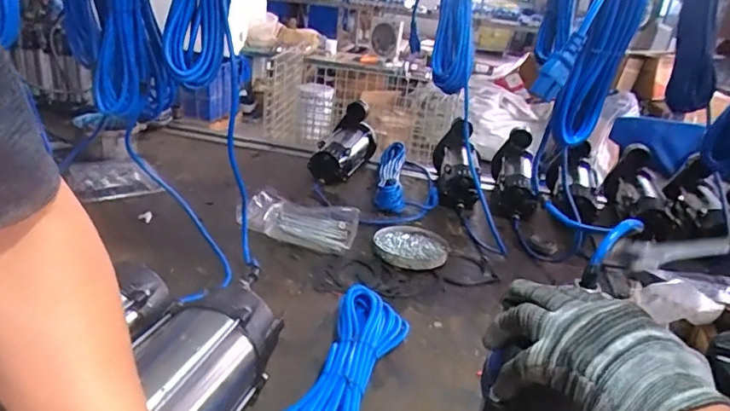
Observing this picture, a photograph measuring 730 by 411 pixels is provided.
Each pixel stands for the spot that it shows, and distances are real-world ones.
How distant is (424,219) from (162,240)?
0.530 m

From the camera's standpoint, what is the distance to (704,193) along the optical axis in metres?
1.185

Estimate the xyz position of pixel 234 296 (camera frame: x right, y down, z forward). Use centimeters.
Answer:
(-15.9, 11.1, 65.2)

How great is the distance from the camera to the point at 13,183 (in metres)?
0.320

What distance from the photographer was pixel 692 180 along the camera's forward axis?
1194mm

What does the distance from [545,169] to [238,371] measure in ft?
2.914

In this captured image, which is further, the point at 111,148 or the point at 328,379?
the point at 111,148

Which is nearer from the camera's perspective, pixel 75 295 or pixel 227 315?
pixel 75 295

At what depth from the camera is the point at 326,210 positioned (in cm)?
107.7

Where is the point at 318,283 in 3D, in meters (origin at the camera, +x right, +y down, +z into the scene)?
(-0.078, 0.131, 0.893)

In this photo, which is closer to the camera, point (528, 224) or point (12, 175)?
point (12, 175)

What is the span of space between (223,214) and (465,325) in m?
0.549

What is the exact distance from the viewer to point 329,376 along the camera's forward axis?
0.629 meters

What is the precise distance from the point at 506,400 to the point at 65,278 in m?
0.323

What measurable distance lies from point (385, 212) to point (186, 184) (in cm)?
44.2

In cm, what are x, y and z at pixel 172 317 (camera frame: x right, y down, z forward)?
(-22.2, 12.9, 61.4)

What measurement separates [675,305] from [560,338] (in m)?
0.472

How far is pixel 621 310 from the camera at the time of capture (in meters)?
0.363

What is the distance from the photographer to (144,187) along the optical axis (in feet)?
3.723

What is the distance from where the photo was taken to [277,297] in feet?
2.820

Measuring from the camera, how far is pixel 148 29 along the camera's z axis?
71.9 cm

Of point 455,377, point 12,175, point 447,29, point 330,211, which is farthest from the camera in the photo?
point 330,211

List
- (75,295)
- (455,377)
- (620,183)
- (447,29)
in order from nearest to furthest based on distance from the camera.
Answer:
(75,295) < (455,377) < (447,29) < (620,183)
